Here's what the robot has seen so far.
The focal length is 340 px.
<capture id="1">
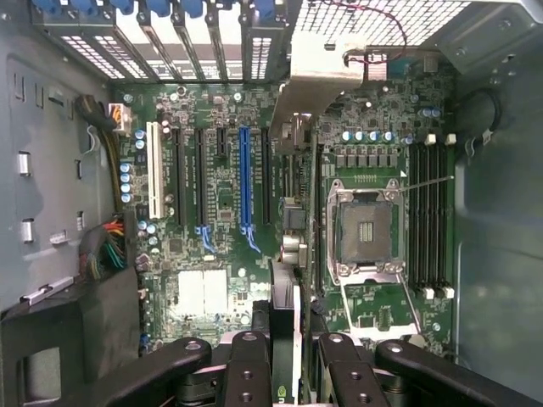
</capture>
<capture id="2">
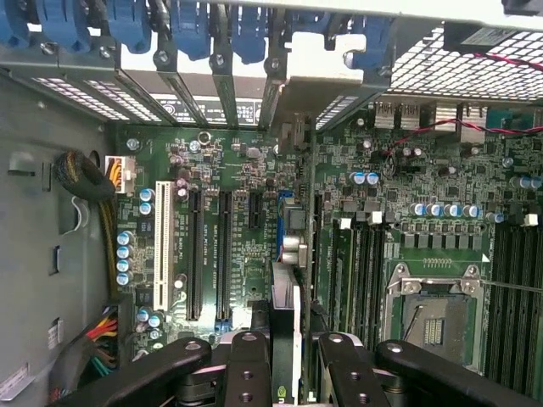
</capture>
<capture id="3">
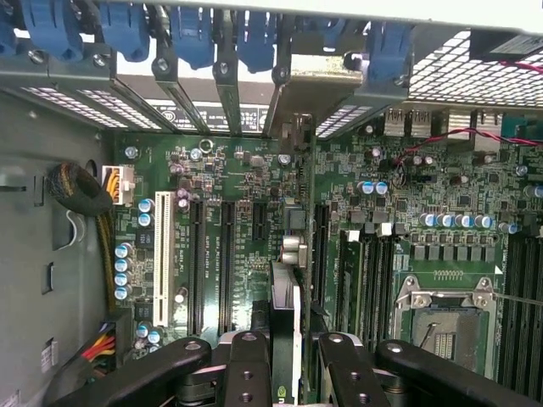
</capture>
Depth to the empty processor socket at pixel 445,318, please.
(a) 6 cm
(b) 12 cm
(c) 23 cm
c
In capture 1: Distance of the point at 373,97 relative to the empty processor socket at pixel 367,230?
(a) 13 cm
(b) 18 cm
a
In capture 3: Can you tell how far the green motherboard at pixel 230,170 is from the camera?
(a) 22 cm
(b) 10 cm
a
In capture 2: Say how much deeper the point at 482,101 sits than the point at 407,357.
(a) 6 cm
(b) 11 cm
b
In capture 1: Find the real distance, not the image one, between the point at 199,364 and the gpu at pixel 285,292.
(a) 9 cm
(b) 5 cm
b
